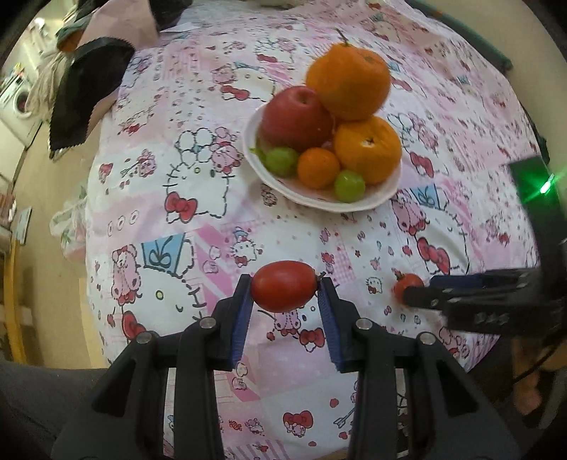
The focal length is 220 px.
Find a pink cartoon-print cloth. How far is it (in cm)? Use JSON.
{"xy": [181, 218], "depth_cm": 20.8}
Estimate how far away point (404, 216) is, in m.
0.24
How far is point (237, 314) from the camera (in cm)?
8.5
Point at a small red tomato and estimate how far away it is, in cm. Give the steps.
Location: (282, 286)
Endpoints: (251, 286), (316, 286)
Apparent size = 316 - 251 = 65 px
Physical size: about 3.4 cm
Distance from the camera = focal length * physical size / apparent size = 220 * 3.4 / 65 = 11.5 cm
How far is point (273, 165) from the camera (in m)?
0.22
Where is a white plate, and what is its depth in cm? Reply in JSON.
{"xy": [386, 192], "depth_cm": 22.1}
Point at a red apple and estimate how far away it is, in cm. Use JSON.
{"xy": [296, 120], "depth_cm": 20.6}
